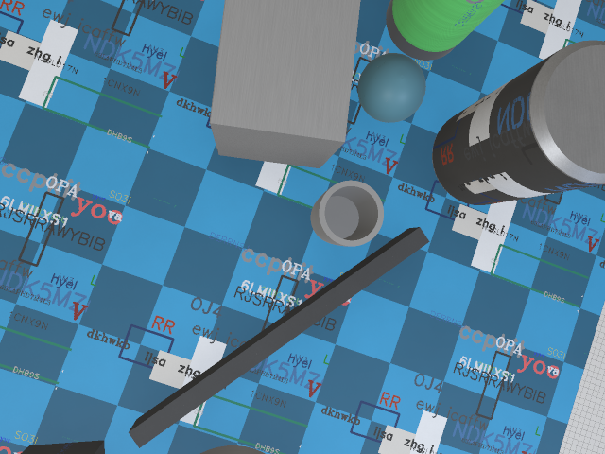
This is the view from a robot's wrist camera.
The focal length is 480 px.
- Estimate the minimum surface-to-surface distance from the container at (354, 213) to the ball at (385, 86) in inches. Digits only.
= 1.9
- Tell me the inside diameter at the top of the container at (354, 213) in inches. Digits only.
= 1.2
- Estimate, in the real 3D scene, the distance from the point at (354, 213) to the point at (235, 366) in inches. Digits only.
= 4.8
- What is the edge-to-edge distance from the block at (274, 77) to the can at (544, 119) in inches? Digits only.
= 2.9
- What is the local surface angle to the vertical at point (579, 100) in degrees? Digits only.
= 90
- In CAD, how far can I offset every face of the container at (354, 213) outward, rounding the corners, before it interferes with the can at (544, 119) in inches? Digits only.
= 2.2
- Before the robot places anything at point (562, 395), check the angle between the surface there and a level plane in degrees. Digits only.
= 0
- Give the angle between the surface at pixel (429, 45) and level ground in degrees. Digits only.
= 90
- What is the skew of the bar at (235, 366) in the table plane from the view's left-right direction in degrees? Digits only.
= 34
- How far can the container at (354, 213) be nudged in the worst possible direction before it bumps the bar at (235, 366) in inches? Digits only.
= 0.6
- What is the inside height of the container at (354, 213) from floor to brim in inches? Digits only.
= 1.7
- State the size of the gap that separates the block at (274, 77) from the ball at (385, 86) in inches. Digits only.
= 0.6
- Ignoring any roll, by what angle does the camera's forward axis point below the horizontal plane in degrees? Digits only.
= 83
